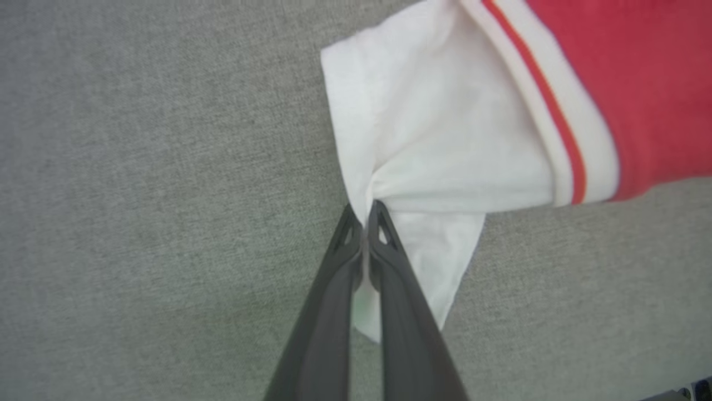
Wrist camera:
(1) How far away does the garment at [445, 138] sit from the point where this was shot?
A: 23.2 centimetres
B: 10.7 centimetres
C: 50.3 centimetres
Solution: B
(2) If I'm looking through this camera, how far away is the spot at [93, 189]?
A: 11.0 centimetres
B: 5.4 centimetres
Solution: A
(3) Compute the depth of the spot at [471, 94] in camera coordinates.
A: 19.8 centimetres
B: 10.5 centimetres
Solution: B
(4) More than 7.5 centimetres between the camera and the spot at [288, 158]?
A: Yes
B: No
Solution: A
(5) Is the spot at [233, 63] less than 5 centimetres out from the lens?
A: No
B: Yes
Solution: A
